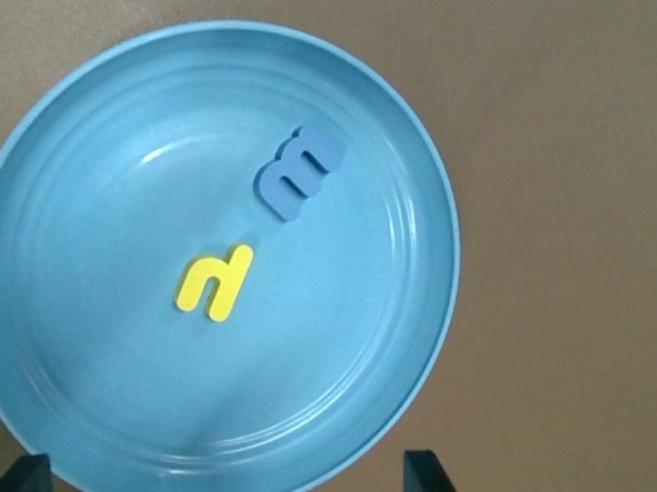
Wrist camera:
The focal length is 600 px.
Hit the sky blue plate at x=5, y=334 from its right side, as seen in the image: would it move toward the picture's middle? No
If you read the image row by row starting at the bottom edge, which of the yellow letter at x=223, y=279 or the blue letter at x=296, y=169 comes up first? The yellow letter
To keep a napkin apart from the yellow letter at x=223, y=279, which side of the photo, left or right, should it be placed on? Right
